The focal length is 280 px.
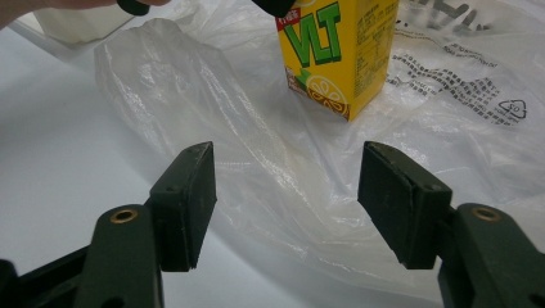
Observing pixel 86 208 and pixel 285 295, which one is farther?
pixel 86 208

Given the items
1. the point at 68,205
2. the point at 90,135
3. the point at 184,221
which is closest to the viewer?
the point at 184,221

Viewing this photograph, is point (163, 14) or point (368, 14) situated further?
point (163, 14)

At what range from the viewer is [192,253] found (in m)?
0.075

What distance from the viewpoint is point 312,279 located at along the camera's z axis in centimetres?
14.8

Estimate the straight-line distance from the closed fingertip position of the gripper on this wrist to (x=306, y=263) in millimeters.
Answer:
68

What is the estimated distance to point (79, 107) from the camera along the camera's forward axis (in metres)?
0.281

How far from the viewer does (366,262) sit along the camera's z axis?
145mm

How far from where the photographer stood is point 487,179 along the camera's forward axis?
0.154 meters

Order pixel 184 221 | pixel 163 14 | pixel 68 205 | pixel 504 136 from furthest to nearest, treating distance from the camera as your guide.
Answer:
pixel 163 14 → pixel 68 205 → pixel 504 136 → pixel 184 221

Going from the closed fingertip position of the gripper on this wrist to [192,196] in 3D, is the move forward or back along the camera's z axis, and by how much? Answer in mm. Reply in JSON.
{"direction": "back", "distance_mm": 38}

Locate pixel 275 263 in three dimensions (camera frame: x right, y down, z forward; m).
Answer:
(0.002, 0.062, 0.158)

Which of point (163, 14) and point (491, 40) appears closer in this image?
point (491, 40)

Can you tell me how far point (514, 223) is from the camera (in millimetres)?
66

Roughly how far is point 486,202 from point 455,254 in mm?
106

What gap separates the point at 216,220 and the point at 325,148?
0.087 meters

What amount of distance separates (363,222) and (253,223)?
0.065 metres

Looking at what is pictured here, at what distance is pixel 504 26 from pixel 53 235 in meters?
0.363

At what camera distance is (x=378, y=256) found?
14.5cm

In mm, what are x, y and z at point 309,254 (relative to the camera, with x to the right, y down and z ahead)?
(21, 56, 155)

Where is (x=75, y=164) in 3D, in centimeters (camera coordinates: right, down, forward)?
(-16.6, 1.0, 23.4)

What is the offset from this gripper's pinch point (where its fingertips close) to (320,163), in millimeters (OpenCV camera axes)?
(23, 0, 73)

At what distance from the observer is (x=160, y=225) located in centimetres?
7.1

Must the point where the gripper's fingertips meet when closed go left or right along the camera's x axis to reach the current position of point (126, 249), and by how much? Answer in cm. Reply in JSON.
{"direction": "left", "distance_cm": 3.9}

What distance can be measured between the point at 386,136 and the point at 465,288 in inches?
5.21

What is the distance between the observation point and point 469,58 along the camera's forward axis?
20.6 cm

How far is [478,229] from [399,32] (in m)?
0.214
